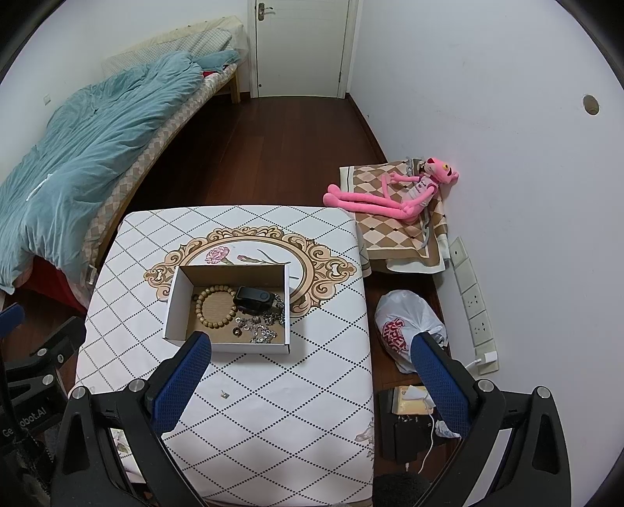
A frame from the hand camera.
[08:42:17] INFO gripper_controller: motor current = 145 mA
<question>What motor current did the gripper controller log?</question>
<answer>145 mA</answer>
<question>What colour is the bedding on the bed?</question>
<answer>Light blue</answer>
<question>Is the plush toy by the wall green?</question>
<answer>No, the plush toy by the wall is pink.</answer>
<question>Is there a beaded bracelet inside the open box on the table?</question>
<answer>Yes, a beaded bracelet is lying in the box.</answer>
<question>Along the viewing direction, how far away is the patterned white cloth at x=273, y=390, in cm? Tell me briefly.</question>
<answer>31.4 cm.</answer>
